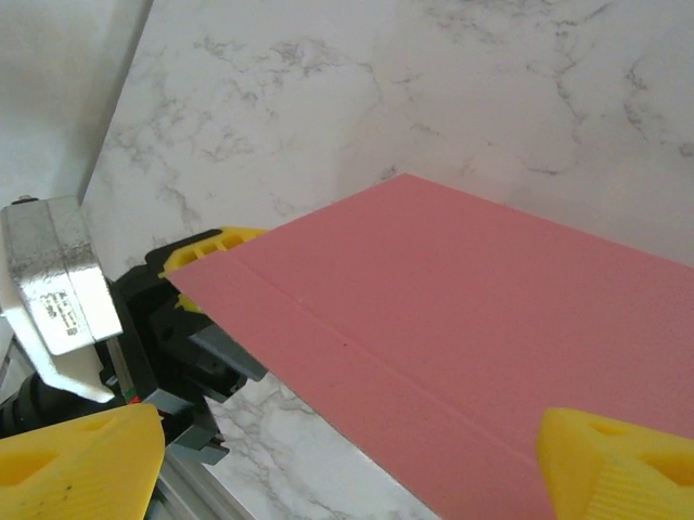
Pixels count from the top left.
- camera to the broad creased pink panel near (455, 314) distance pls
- 154 millimetres
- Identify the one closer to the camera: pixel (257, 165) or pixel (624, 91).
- Pixel (624, 91)
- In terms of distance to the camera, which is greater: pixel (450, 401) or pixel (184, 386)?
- Pixel (184, 386)
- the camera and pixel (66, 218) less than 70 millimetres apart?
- No
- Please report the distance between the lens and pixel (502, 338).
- 144 millimetres
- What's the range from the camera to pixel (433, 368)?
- 132 millimetres
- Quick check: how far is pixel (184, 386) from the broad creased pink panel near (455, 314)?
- 118 millimetres
